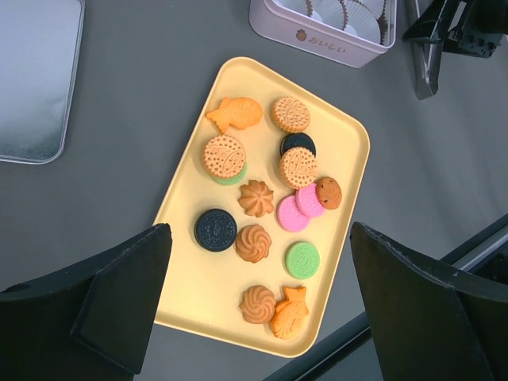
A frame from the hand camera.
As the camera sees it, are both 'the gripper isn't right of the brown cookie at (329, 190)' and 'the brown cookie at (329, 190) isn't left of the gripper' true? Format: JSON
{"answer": "yes"}
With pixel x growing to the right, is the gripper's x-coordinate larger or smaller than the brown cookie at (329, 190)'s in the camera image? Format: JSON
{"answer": "smaller"}
